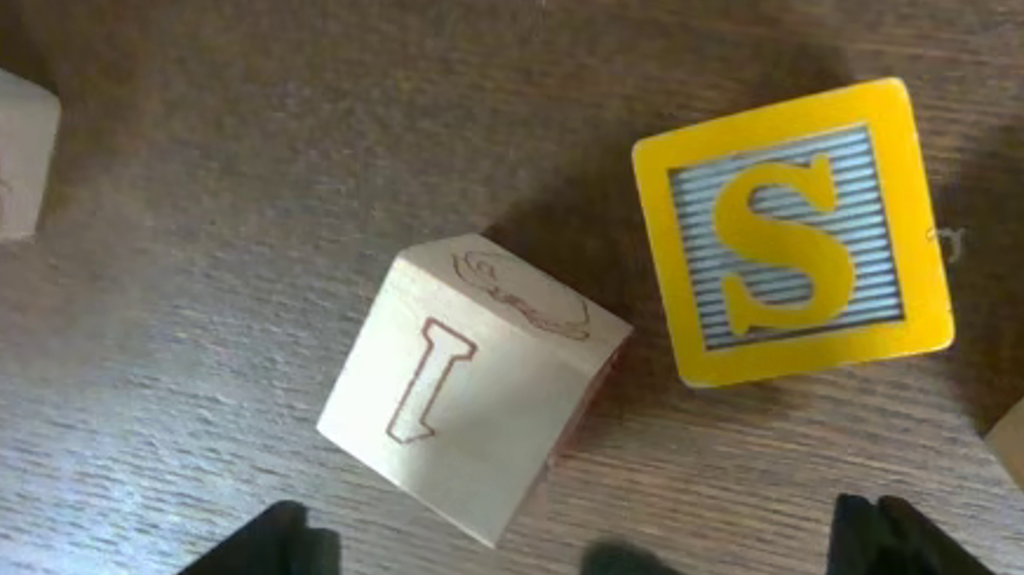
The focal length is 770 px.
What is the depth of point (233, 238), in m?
0.14
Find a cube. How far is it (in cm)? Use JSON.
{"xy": [482, 355], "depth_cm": 9.8}
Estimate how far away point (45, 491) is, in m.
0.17
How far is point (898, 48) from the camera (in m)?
0.11
